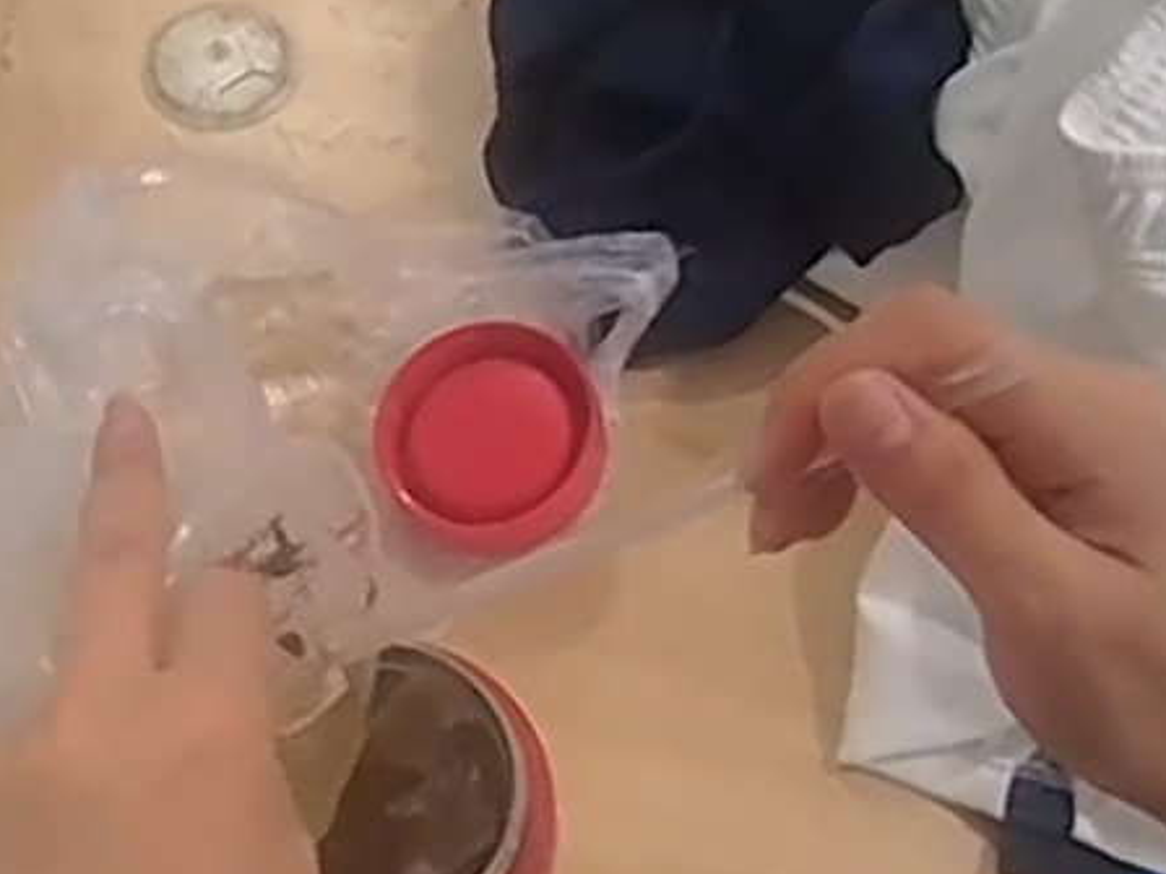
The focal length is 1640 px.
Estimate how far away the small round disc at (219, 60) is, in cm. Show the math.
Edges: (143, 68), (295, 68)
Actual size ≈ 6.7 cm
Apparent size = 295 - 143 = 152 px
Distance = focal length · actual size / apparent size = 1640 · 6.7 / 152 = 72.3 cm
